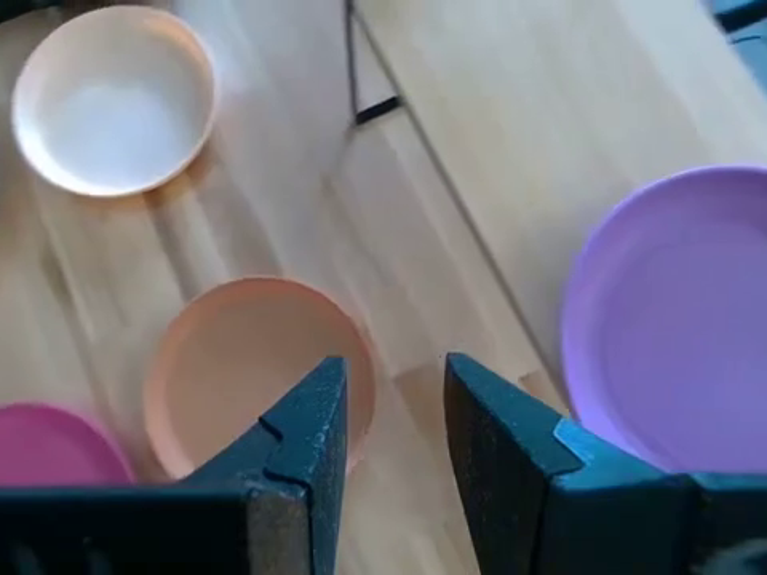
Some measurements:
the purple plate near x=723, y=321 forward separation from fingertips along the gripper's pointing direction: 16.2 cm
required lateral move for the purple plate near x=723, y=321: Right
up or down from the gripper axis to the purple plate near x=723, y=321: Down
